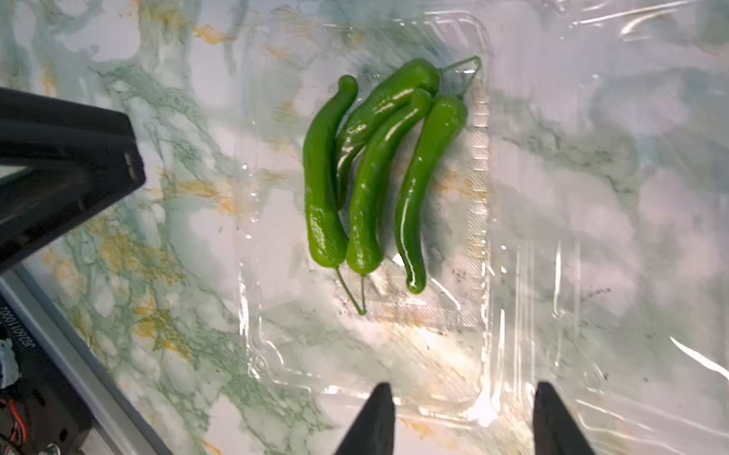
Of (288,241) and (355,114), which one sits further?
(288,241)

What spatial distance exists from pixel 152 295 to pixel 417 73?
0.252 meters

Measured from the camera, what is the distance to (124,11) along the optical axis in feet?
1.017

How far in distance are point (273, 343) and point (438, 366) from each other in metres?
0.109

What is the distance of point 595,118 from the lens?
178 mm

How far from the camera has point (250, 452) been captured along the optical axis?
30.0 centimetres

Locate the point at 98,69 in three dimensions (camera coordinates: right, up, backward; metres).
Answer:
(-0.187, 0.110, -0.325)

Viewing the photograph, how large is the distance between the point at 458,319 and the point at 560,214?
0.078 metres

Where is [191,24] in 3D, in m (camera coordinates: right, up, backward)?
(-0.113, 0.129, -0.285)

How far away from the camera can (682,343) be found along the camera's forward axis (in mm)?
172

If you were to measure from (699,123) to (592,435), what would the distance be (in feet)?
0.514

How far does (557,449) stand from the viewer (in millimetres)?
67

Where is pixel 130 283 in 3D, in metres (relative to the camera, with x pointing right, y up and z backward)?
(-0.167, -0.036, -0.345)

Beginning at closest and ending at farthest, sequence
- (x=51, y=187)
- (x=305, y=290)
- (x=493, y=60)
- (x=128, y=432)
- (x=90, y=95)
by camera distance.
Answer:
(x=51, y=187) → (x=493, y=60) → (x=305, y=290) → (x=90, y=95) → (x=128, y=432)

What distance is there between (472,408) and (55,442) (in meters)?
0.338

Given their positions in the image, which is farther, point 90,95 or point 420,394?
point 90,95

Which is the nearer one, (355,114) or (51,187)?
(51,187)

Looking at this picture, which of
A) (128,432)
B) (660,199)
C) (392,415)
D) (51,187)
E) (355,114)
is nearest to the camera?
(392,415)

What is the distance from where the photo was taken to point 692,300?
0.551 ft

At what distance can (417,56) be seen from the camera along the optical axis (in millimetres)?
217

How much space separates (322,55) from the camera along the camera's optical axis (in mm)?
244

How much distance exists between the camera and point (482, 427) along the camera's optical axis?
222mm

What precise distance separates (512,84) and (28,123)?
18.6cm
